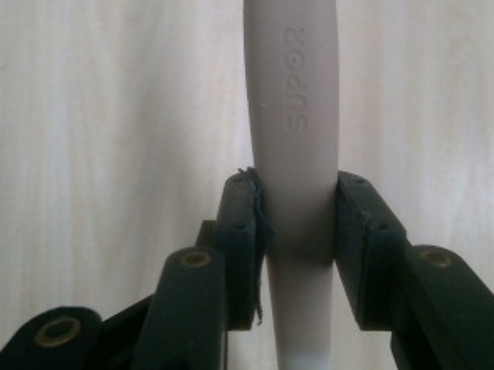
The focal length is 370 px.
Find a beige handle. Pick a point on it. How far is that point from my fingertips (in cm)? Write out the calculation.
Where the fingertips would meet: pixel (290, 197), depth ≈ 11.2 cm
Beige handle: pixel (289, 5), depth ≈ 8.2 cm
Forward = object depth - fingertip depth = 8.2 - 11.2 = -3.0 cm
Right of the fingertips ≈ -0.2 cm
Down from the fingertips ≈ -4.5 cm
Straight-line distance = √(forward² + right² + down²) = √((-3.0)² + (-0.2)² + (-4.5)²) = 5.4 cm
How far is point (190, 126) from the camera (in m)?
0.164
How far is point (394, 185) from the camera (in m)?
0.194
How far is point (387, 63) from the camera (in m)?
0.201
